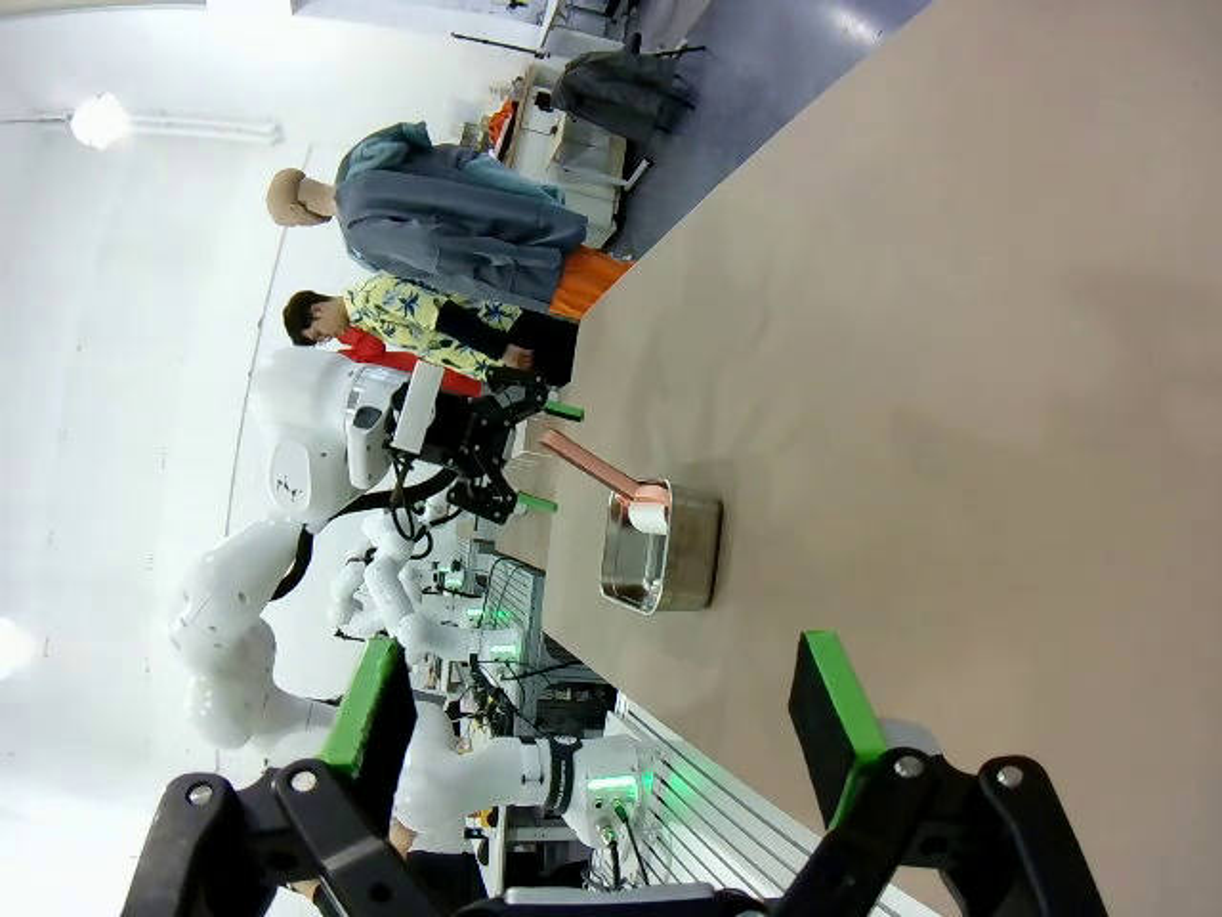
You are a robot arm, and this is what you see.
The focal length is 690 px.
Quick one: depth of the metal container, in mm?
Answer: About 762 mm.
